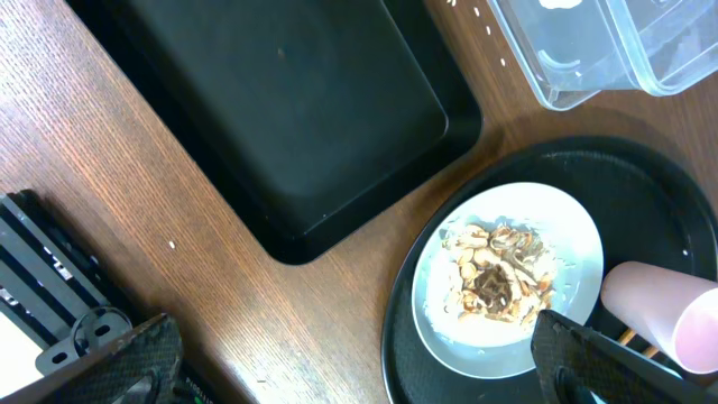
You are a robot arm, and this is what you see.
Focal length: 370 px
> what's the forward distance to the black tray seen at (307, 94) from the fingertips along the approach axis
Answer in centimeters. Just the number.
21.9
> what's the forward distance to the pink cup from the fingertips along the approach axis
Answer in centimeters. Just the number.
16.9
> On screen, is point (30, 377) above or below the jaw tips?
below
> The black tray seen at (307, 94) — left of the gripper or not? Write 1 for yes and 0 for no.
1
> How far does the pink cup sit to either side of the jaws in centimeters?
right by 25.4
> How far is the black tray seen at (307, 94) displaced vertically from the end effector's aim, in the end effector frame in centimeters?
up by 2.3
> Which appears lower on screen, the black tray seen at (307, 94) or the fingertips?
the fingertips
